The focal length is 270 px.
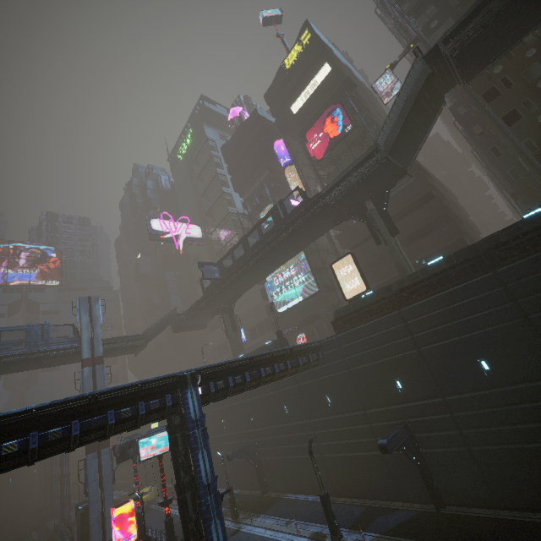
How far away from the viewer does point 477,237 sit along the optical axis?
104 ft

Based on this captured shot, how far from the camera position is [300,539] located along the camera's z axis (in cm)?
1852

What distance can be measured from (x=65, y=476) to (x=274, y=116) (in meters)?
71.6

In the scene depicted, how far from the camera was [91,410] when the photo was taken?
12.1 meters

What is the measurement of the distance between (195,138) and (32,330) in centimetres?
6244

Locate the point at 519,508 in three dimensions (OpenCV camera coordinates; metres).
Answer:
(13.59, 12.99, 14.77)

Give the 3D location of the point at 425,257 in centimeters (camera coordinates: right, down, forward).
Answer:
(1676, -142, 2923)

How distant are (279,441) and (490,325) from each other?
21.9 meters

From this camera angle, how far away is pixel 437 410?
17.4 metres

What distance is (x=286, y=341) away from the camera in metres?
30.2

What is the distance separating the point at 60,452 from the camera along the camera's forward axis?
1144 centimetres

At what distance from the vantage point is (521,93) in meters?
22.4

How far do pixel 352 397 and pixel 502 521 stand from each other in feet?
32.5

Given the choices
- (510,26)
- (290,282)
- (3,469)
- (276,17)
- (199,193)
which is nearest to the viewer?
(3,469)

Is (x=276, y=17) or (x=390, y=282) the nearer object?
(x=390, y=282)

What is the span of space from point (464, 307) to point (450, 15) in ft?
96.3

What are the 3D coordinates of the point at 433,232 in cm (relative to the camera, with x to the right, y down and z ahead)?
(1731, -409, 2878)

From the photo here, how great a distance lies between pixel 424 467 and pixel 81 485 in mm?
100622

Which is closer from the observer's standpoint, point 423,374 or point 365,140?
point 423,374

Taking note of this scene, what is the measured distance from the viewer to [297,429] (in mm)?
25797

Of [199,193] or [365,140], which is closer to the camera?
[365,140]

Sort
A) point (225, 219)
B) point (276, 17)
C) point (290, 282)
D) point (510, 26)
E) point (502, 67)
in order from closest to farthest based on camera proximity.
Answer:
point (510, 26), point (502, 67), point (290, 282), point (276, 17), point (225, 219)

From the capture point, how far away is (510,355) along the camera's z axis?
597 inches
